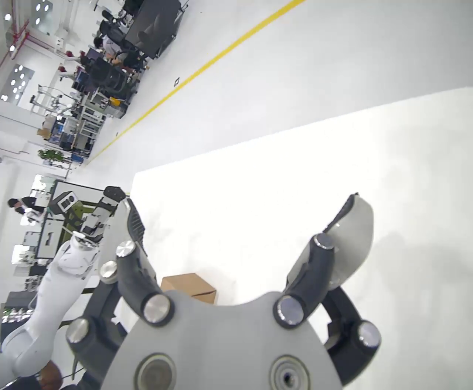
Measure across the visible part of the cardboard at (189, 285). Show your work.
Physical span ≈ 11.3 cm
Endpoints: (163, 278), (215, 292)
Span in pixels = √((215 - 163)² + (292 - 278)²) = 54 px
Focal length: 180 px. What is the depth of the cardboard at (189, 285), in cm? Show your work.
Distance = focal length × physical span / span in pixels = 180 × 11.3 / 54 = 37.7 cm
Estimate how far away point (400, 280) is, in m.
0.181
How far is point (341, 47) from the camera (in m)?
0.938
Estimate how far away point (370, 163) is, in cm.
23.0
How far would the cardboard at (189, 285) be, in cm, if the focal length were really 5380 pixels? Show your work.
Distance = focal length × physical span / span in pixels = 5380 × 11.3 / 54 = 1125.8 cm
